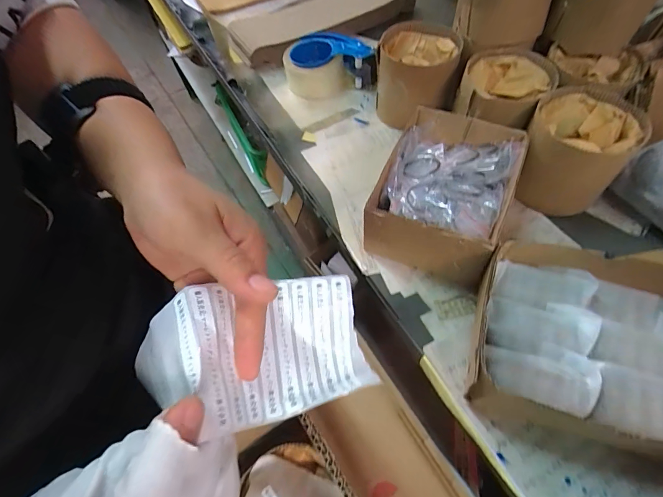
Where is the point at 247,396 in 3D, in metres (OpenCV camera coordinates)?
(-0.047, 0.084, 0.198)

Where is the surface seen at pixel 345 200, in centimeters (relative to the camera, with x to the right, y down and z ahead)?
(2.0, -7.0, 50.9)

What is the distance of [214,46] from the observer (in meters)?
0.72

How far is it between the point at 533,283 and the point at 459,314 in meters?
0.09

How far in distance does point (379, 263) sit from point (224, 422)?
31.0 cm

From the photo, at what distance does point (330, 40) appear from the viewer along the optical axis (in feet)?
2.05

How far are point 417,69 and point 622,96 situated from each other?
0.27m

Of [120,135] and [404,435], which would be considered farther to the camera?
[404,435]

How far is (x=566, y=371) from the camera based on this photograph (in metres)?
0.33

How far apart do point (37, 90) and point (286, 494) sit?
40.5cm

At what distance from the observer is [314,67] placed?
0.60 m

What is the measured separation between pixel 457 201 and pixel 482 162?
8.1 cm

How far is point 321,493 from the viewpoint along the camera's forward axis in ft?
1.15

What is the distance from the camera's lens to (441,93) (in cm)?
53.1

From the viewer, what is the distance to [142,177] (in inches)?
8.22

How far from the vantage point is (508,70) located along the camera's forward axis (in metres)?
0.49

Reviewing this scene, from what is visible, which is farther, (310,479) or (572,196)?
(572,196)

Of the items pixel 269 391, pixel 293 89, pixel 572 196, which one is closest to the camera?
pixel 269 391

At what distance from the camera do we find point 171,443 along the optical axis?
142 millimetres

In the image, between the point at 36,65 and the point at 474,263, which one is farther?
the point at 474,263

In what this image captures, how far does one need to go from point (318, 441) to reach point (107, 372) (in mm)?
163

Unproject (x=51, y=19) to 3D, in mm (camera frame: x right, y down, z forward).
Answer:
(-200, -164, 250)

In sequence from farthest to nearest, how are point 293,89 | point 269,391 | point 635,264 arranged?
1. point 293,89
2. point 635,264
3. point 269,391
